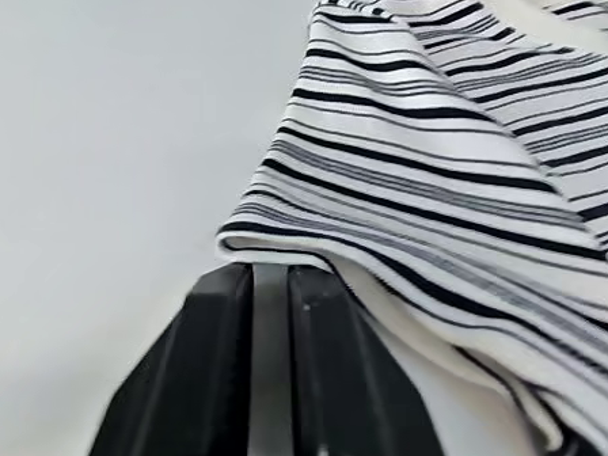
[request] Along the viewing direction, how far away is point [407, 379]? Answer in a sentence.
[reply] The picture puts point [407, 379] at a depth of 6.3 cm.
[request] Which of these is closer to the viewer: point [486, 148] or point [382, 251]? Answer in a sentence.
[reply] Of point [486, 148] and point [382, 251], the one in front from the camera's view is point [382, 251].
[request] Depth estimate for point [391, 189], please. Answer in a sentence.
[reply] Point [391, 189] has a depth from the camera of 11.8 cm.
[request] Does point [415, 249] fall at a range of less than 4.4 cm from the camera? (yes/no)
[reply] no
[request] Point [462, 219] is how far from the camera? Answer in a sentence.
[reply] From the lens, point [462, 219] is about 11.1 cm away.
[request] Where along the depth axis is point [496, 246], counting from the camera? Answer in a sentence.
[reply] In camera coordinates, point [496, 246] has a depth of 10.5 cm.
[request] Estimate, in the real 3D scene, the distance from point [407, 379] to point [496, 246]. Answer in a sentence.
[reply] The distance of point [407, 379] from point [496, 246] is about 5.6 cm.
